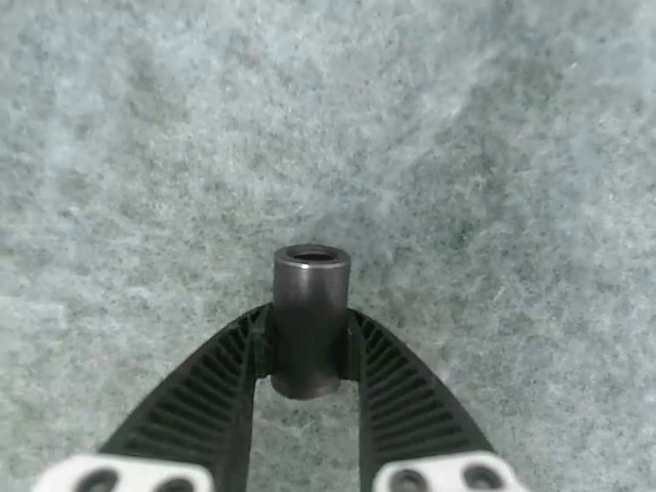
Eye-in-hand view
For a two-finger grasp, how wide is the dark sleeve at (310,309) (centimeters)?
1.8 centimetres
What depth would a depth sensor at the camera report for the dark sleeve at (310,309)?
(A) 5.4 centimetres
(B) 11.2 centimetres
(B) 11.2 centimetres
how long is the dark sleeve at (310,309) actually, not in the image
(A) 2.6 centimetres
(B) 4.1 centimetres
(B) 4.1 centimetres
